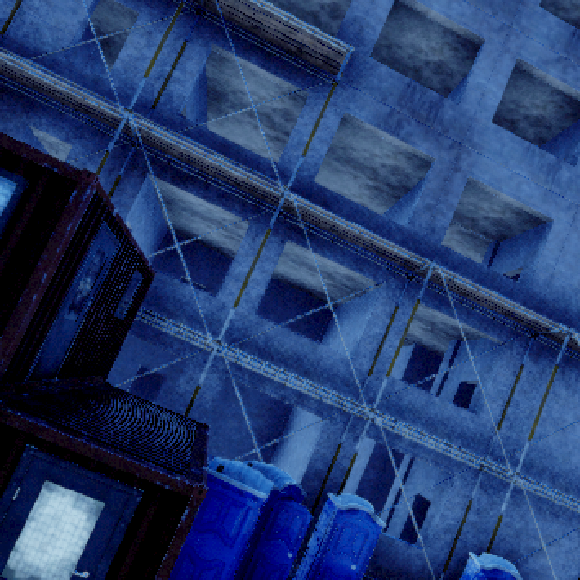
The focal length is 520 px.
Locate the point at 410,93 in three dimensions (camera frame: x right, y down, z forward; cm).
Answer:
(346, -549, 1544)

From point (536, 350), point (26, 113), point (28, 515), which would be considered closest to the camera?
point (28, 515)

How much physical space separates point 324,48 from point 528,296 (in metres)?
8.81

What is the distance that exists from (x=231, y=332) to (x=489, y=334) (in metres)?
7.30

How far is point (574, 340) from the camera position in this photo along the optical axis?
1395 cm

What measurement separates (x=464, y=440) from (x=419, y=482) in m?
3.38

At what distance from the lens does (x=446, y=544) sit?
13705mm

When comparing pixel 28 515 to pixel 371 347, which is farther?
pixel 371 347

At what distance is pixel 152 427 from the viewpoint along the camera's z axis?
8071 mm

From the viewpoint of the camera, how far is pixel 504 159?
15589 mm

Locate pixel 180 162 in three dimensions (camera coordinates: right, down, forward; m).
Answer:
(-2.81, -3.21, 13.93)

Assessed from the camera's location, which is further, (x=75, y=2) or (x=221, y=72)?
(x=221, y=72)

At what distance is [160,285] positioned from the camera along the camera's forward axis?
13.6 m

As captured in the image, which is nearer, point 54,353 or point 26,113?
point 54,353

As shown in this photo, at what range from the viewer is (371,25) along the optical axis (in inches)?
612

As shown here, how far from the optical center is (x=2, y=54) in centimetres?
1218

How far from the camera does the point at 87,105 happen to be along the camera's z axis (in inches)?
515

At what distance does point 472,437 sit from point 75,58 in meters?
16.9

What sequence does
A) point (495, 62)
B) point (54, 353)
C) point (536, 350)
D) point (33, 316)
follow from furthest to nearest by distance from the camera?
point (495, 62), point (536, 350), point (54, 353), point (33, 316)

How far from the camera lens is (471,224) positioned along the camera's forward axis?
1916 cm

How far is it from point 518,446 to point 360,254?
280 inches

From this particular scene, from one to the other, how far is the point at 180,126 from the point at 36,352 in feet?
31.2

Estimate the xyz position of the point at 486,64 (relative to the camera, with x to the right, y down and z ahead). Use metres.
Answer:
(5.76, -6.51, 15.93)
